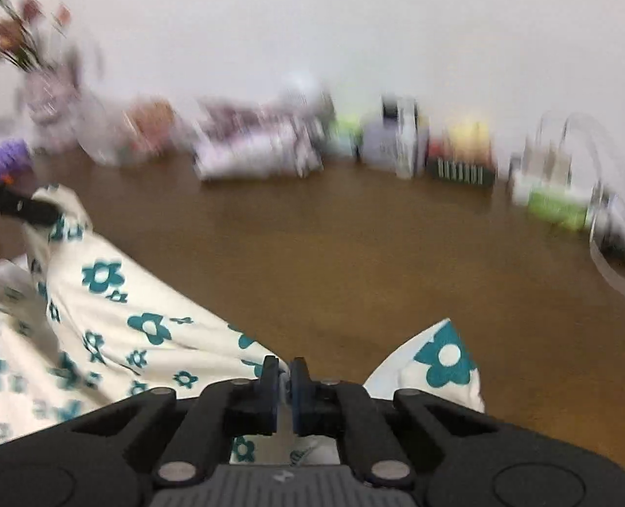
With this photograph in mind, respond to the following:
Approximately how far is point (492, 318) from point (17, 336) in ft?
1.15

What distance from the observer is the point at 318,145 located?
53.7cm

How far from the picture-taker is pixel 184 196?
0.46m

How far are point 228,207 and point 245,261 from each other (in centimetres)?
12.4

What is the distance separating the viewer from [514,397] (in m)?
0.20

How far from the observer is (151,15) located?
602 millimetres

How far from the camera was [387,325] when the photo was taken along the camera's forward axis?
0.26 meters

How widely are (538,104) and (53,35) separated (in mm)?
1063

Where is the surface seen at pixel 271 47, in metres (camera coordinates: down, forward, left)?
(-0.376, 0.584, 0.068)

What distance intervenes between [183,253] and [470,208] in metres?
0.35

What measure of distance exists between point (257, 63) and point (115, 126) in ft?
0.94

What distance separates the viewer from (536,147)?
17.40 inches

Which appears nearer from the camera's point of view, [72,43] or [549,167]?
[549,167]

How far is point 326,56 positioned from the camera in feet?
1.86

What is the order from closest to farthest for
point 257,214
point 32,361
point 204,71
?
point 32,361
point 257,214
point 204,71

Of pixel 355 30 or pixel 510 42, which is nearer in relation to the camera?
pixel 510 42

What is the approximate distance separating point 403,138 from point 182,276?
14.62 inches

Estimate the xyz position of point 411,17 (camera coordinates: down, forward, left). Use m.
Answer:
(-0.382, 0.485, -0.165)

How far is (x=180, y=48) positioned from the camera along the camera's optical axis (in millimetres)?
630

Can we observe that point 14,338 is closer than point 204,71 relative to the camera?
Yes

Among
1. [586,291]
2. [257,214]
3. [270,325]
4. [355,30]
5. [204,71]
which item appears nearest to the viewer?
[270,325]

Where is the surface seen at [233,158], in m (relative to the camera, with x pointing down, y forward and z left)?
(-0.130, 0.475, 0.104)

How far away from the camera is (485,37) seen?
46.0 cm
